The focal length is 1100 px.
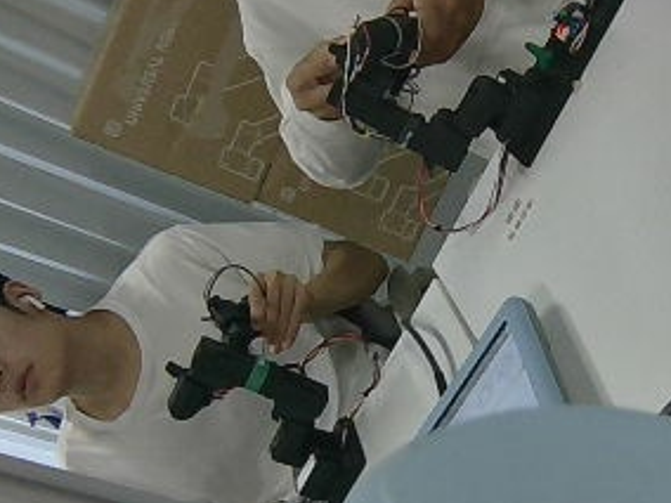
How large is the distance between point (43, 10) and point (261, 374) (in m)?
2.251

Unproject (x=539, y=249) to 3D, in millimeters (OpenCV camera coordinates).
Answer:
(189, -2, 1009)

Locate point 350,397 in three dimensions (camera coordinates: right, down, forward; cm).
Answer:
(1.8, 17.3, 130.4)

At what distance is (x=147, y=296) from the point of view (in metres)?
1.520

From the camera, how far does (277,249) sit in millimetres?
1552

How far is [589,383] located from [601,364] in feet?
0.063

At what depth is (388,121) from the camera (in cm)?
110.4

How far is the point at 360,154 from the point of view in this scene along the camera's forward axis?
157.4 cm

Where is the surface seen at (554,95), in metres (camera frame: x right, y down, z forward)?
(0.214, -0.154, 1.066)

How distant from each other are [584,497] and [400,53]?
1055mm

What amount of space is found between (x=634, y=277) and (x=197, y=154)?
2.137m

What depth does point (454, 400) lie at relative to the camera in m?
0.990

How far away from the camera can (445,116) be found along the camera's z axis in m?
1.086

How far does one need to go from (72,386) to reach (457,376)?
0.666 meters

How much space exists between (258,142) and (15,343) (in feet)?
5.118

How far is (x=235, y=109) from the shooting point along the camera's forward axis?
9.422 ft

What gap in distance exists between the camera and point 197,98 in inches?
112.07

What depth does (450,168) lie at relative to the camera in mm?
1090
